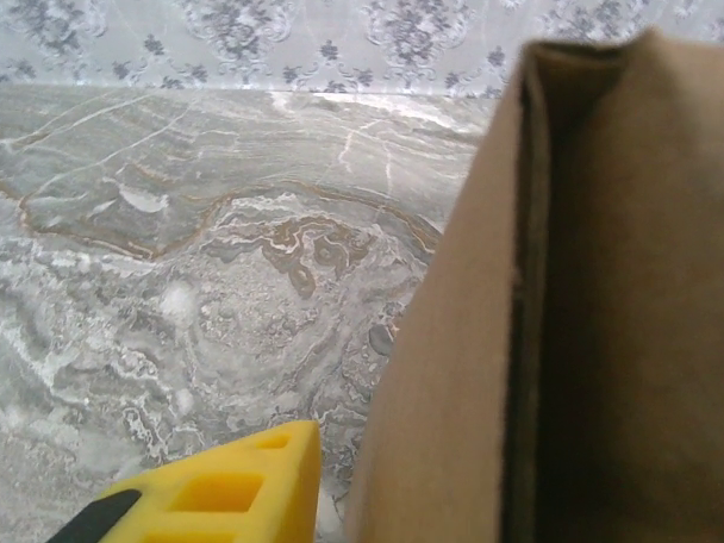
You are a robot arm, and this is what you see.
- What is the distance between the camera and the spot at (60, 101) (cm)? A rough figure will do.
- Maybe 29 centimetres.
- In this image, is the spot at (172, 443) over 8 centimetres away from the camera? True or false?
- True
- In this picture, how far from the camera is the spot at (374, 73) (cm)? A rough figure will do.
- That's 33 centimetres.
